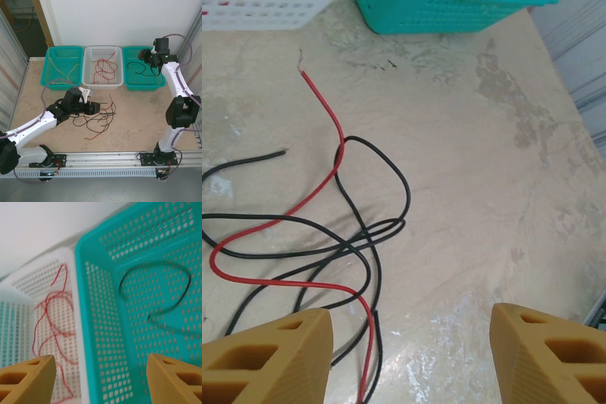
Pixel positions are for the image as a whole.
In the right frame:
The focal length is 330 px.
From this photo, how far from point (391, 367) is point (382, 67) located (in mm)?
285

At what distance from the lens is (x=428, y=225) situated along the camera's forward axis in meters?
0.319

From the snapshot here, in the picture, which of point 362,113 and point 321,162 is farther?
point 362,113

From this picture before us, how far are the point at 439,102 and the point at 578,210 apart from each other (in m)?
0.272

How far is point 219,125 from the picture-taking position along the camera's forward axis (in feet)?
0.780

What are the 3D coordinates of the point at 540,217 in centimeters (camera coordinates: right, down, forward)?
(17.6, 2.0, 42.2)

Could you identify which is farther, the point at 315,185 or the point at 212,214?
the point at 315,185

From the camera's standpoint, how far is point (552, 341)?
6.9 centimetres

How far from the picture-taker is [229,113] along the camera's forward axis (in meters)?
0.244

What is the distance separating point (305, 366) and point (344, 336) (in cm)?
18.4

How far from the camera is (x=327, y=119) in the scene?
0.289m

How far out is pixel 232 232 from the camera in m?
0.224

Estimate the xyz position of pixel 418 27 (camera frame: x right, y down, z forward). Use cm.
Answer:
(1.6, -19.2, 35.7)

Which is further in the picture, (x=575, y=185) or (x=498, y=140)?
(x=575, y=185)

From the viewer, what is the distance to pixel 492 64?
18.08 inches

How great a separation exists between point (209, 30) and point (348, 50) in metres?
0.121

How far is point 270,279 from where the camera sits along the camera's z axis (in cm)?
21.3
